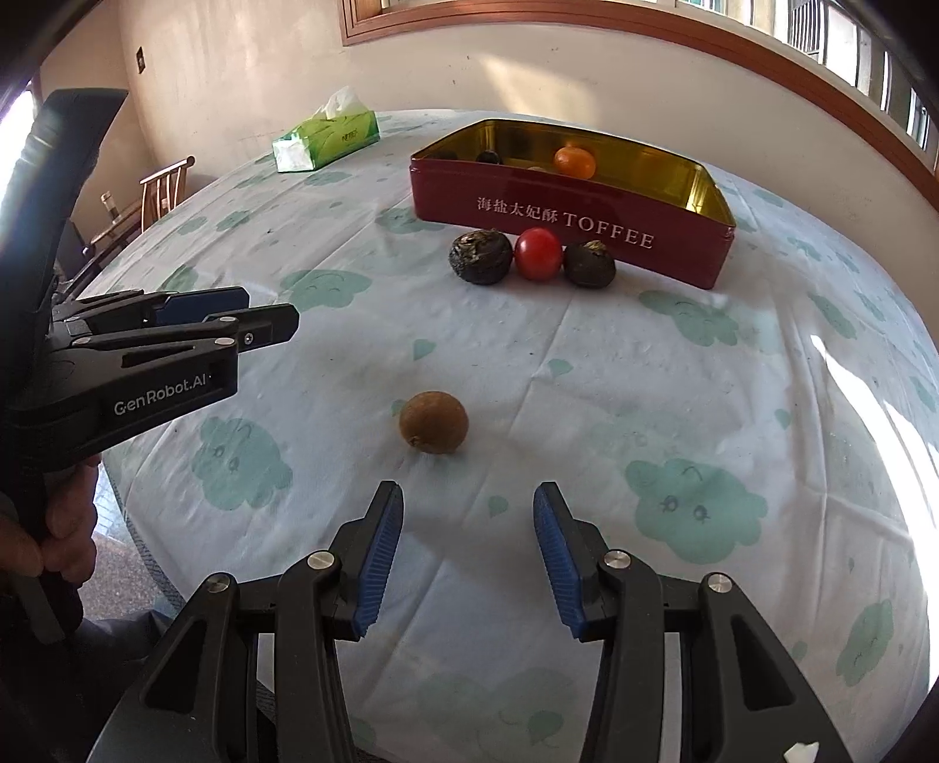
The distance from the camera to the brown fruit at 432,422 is 127 millimetres.
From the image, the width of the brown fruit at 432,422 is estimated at 25 millimetres.
